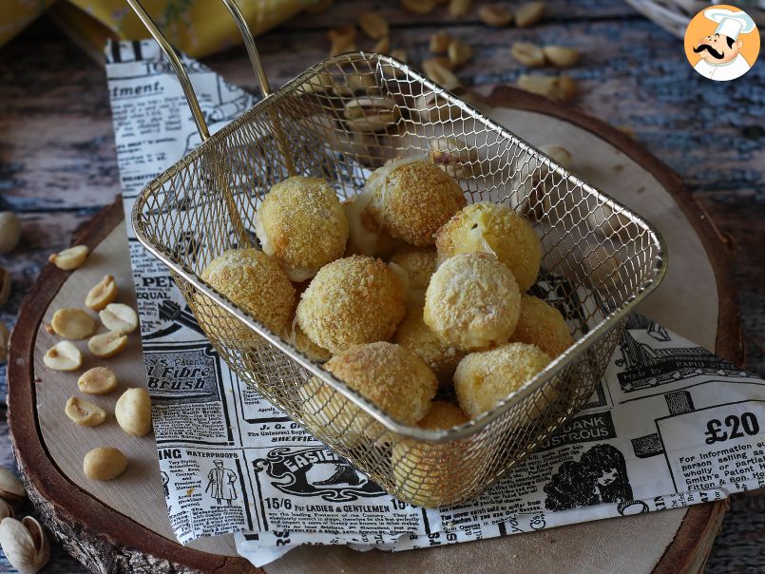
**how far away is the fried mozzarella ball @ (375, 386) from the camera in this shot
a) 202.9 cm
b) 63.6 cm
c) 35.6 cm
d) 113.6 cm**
c

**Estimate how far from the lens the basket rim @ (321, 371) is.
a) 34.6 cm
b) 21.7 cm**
a

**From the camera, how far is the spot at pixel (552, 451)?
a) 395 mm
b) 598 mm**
a

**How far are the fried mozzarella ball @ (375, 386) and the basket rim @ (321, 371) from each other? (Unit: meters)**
0.018 m

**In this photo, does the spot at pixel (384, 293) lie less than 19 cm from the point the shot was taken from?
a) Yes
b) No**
b

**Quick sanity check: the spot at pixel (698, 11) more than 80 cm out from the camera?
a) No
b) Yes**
a

